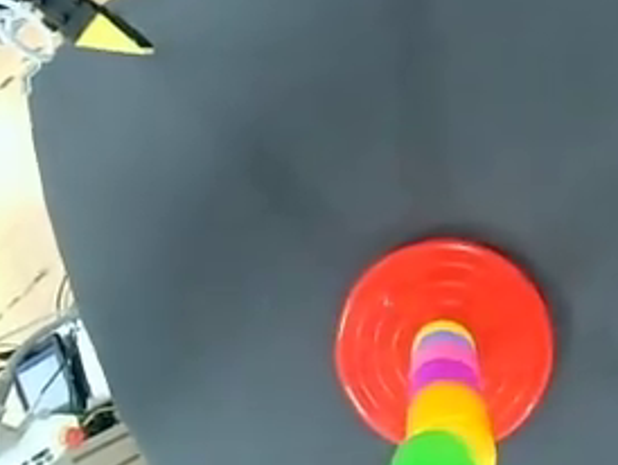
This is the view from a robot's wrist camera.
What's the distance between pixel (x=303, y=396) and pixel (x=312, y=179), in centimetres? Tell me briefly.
Straight-line distance, pixel (x=303, y=396) to pixel (x=312, y=179): 18.2 centimetres.
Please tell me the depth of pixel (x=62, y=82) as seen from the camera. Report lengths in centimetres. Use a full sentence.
The scene depth at pixel (x=62, y=82) is 51.2 centimetres.
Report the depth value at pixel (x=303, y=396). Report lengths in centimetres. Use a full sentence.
The z-distance from the camera to pixel (x=303, y=396) is 38.8 centimetres.
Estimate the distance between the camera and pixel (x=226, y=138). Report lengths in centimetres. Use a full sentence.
Pixel (x=226, y=138) is at a depth of 42.9 centimetres.
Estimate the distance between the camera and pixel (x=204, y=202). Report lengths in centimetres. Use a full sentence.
Along the camera's viewing axis, pixel (x=204, y=202) is 43.1 centimetres out.
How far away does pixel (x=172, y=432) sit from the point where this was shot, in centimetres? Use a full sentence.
Measured from the camera, pixel (x=172, y=432) is 42.9 centimetres away.
